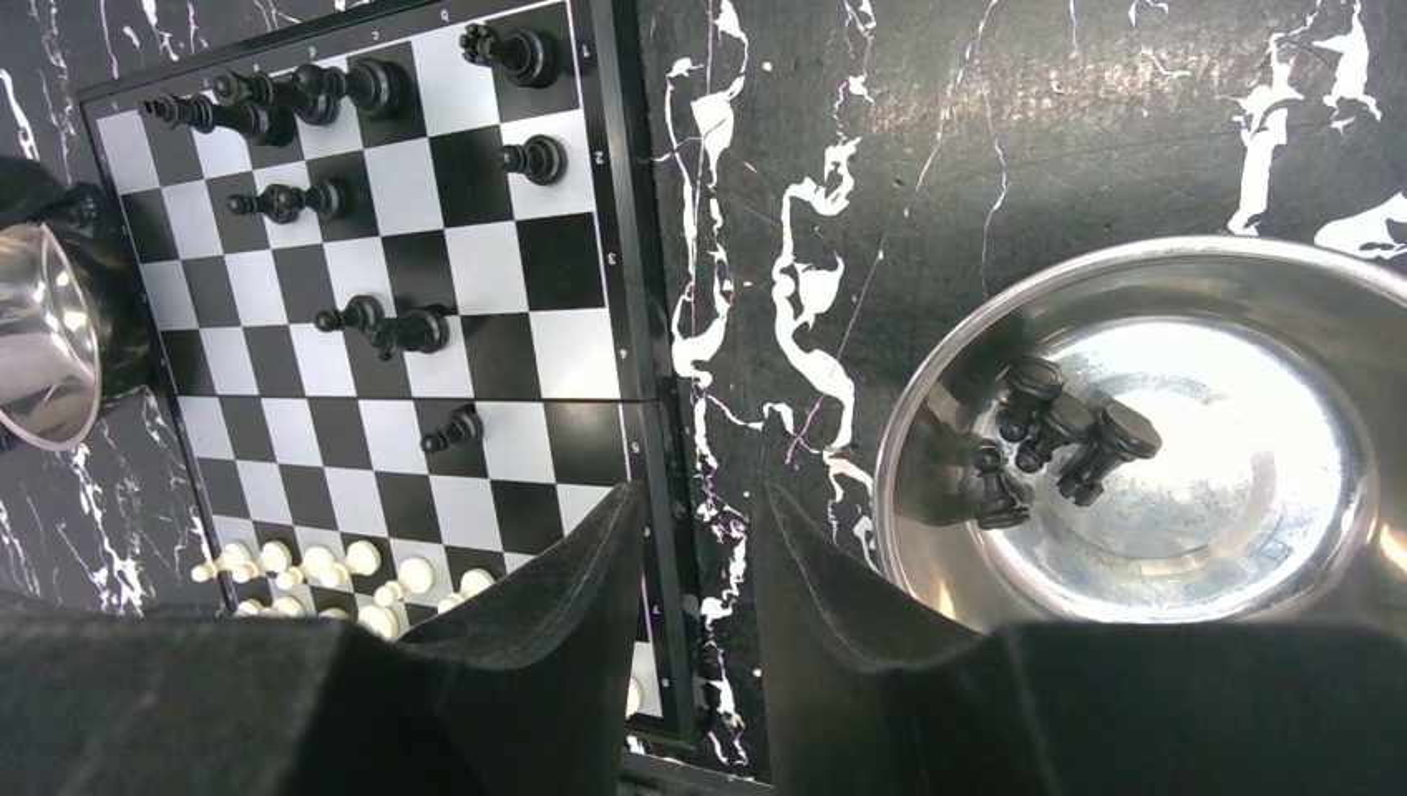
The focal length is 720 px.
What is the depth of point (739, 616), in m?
0.273
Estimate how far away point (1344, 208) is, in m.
0.171
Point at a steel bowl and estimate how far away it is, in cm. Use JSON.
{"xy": [1233, 332], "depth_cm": 18.5}
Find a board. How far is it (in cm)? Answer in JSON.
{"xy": [306, 415], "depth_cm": 31.6}
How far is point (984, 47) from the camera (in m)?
0.192
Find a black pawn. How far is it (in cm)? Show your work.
Location: (999, 513)
Opposite edges: (974, 454), (1007, 528)
Apparent size = sqrt((1007 - 974)^2 + (528 - 454)^2) = 81 px
True size: about 2.4 cm
Distance = focal length * true size / apparent size = 720 * 2.4 / 81 = 21.3 cm
